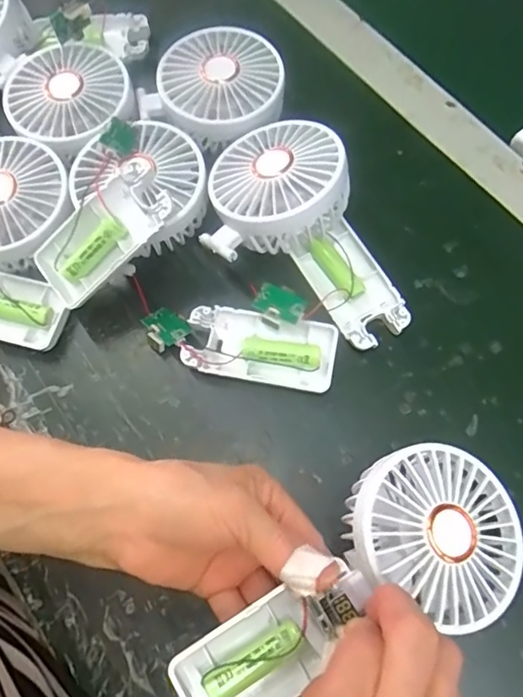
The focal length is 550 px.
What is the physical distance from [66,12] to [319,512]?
372 millimetres

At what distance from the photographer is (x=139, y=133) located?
35.7 cm

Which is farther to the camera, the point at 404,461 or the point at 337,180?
the point at 337,180

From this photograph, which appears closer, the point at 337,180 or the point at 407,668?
the point at 407,668

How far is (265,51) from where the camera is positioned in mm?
383

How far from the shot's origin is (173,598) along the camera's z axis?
0.304m

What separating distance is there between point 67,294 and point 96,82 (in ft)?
0.523

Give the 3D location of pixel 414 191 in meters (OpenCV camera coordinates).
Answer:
(0.110, -0.112, 0.390)

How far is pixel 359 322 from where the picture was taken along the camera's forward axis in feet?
1.147

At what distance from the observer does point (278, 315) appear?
330 mm

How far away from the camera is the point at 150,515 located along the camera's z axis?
9.94 inches

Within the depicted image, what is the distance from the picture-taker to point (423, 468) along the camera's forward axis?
10.75 inches

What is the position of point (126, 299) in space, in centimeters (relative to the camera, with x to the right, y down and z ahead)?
(-9.2, -3.3, 37.5)

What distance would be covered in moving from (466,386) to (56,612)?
0.901 feet

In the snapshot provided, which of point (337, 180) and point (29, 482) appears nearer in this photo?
point (29, 482)

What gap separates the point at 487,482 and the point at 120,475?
185 millimetres

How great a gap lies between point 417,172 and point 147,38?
0.243 m

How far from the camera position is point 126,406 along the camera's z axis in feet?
1.116

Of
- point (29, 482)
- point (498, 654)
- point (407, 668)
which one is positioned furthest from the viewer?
point (498, 654)

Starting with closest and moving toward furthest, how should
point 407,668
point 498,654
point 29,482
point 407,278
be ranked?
point 407,668 < point 29,482 < point 498,654 < point 407,278

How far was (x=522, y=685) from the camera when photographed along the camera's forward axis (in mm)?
290

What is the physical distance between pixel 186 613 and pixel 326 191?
0.252 m

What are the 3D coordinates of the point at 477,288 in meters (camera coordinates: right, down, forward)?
(0.144, -0.040, 0.362)
